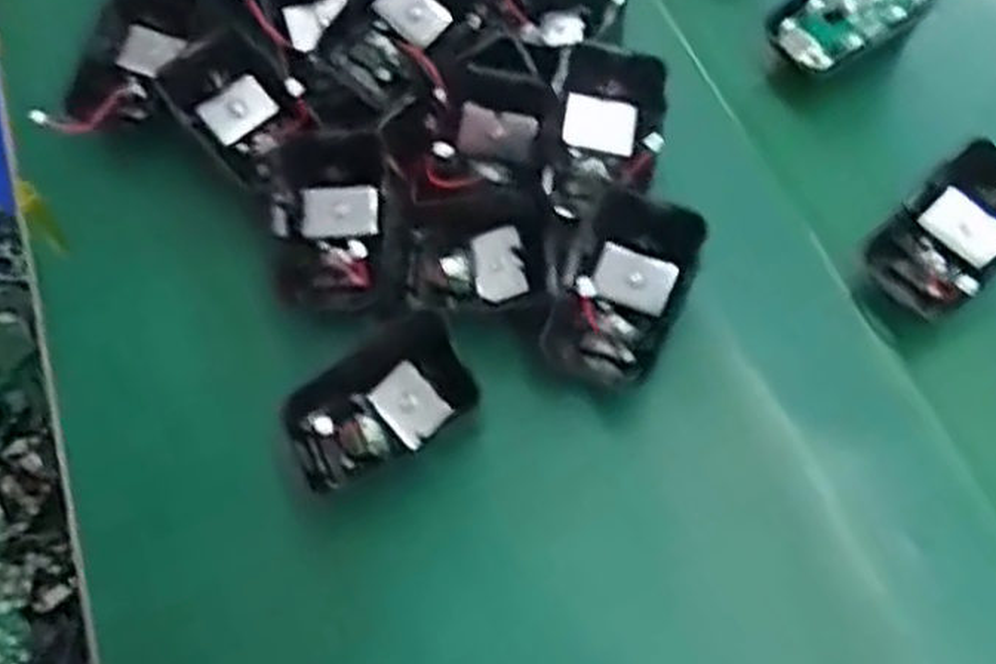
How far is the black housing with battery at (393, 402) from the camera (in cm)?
35.3
